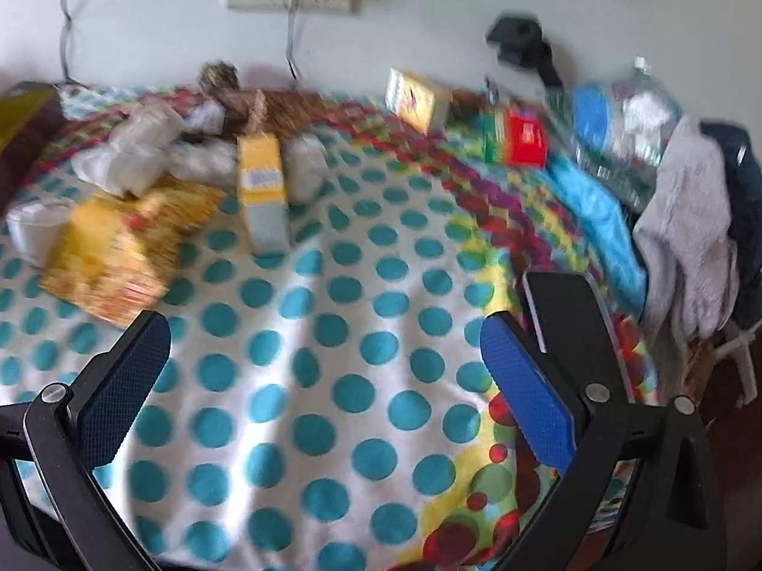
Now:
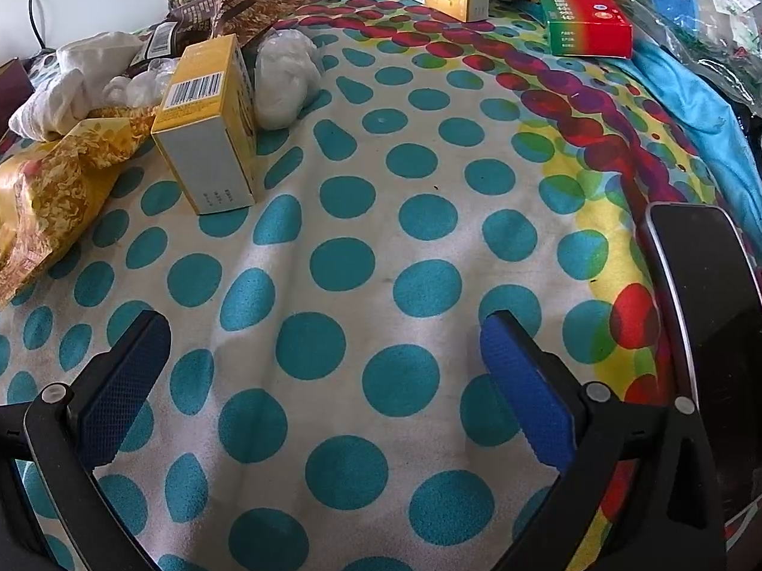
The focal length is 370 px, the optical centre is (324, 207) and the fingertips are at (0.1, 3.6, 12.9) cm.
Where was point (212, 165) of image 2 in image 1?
[272, 227]
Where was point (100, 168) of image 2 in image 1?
[186, 232]
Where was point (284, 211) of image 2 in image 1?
[314, 257]
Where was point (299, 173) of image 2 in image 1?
[319, 236]
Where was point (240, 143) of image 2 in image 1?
[288, 215]
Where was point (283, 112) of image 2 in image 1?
[308, 196]
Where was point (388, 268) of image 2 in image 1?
[369, 293]
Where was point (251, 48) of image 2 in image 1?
[285, 146]
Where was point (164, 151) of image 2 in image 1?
[241, 216]
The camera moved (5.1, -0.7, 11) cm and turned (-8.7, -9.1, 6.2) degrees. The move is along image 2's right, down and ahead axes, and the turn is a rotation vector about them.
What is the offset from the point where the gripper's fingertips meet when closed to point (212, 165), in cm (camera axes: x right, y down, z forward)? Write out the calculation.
Same point in image 1: (272, 227)
Lens distortion: small
With the camera's turn undone = (272, 227) rotated by (8.7, 9.1, -6.2) degrees = (330, 173)
Parallax in x = 330 - 212 = 118 px
Pixels from centre = 330 - 324 = 6 px
Depth = (focal length · move right - pixels from centre · move ahead) / parallax = (370 · 5.1 - 6 · 11) / 118 = (1887 - 66) / 118 = 1821 / 118 = 15.4 cm
Right of the camera ≈ -4.9 cm
Down from the camera ≈ -1.8 cm
From the fingertips = (right, down, depth) - fingertips = (-4.9, -1.8, 15.4) - (0.1, 3.6, 12.9) = (-5.0, -5.4, 2.5) cm
Between the fingers? no
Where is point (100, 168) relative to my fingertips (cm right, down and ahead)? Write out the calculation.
Same point in image 1: (186, 232)
Lens distortion: too large to triangulate
Estimated depth ≈ 15.7 cm
Right of the camera ≈ -11.0 cm
Down from the camera ≈ -1.9 cm
From the fingertips = (right, down, depth) - fingertips = (-11.0, -1.9, 15.7) - (0.1, 3.6, 12.9) = (-11.1, -5.5, 2.8) cm
Between the fingers? no
